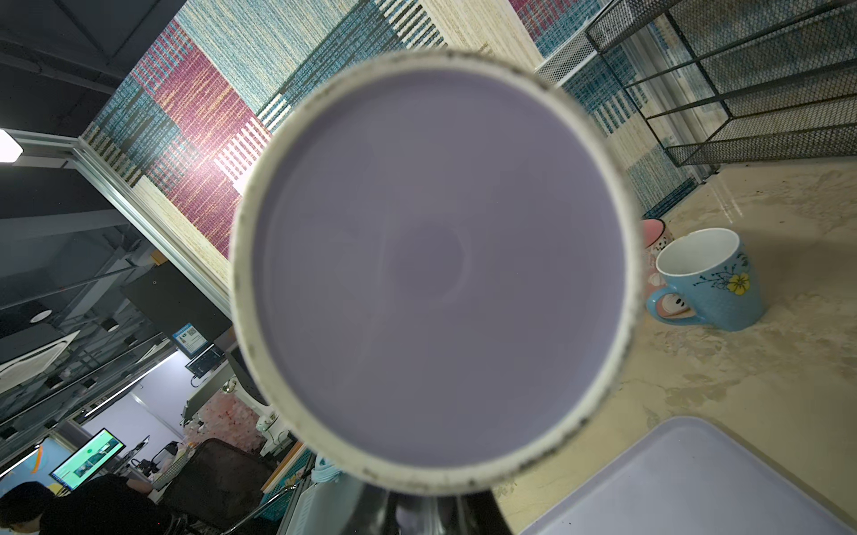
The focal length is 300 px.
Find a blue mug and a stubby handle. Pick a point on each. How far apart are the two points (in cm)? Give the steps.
Blue mug: at (724, 275), depth ~ 33.4 cm
Stubby handle: at (694, 320), depth ~ 39.1 cm
Gap across the image ~ 5.9 cm
Depth gap = 39.1 - 33.4 = 5.7 cm
Total distance = sqrt(gap across the image**2 + depth gap**2) = sqrt(5.9**2 + 5.7**2) = 8.2 cm
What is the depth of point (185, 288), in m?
0.78
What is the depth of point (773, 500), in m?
0.25
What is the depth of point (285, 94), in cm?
63.4
